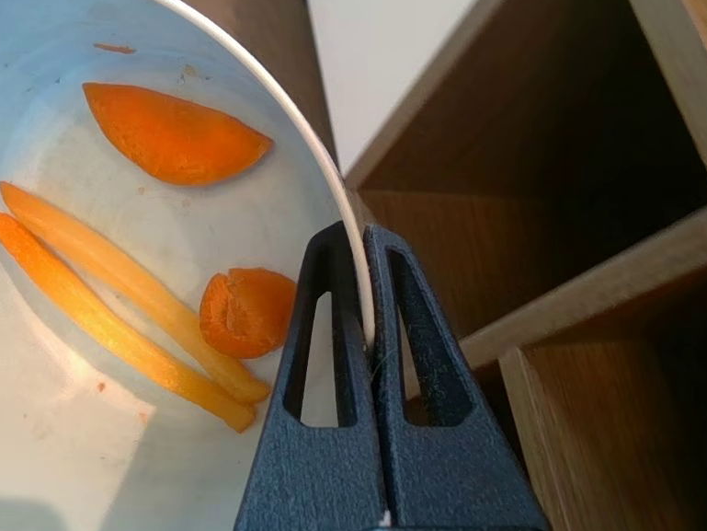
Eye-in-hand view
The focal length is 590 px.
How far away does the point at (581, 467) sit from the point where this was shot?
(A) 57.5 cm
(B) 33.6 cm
B
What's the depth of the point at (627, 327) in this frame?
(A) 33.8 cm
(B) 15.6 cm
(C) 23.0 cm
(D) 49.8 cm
A
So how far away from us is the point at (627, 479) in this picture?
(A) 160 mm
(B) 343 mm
B
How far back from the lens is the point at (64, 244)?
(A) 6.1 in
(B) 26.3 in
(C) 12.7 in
A
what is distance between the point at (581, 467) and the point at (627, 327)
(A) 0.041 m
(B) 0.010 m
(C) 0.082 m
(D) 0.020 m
C
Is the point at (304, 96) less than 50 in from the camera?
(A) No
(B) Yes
B
